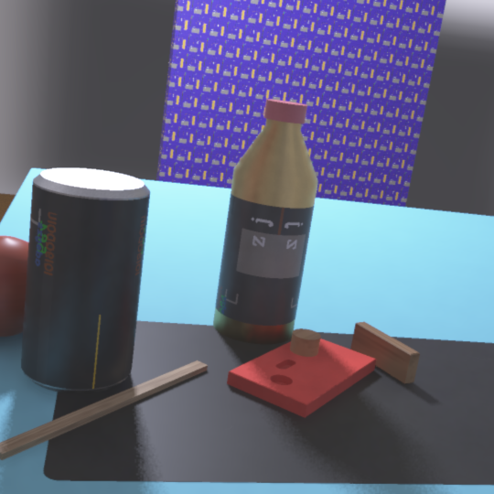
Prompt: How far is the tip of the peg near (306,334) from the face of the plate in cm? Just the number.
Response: 1.3

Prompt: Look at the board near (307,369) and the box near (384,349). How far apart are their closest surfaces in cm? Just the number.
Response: 0.6

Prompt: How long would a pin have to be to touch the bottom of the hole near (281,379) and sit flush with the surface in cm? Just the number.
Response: 0.5

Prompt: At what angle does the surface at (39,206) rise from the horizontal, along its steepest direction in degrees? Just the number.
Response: 90

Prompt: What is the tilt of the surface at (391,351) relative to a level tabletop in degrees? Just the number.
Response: 90

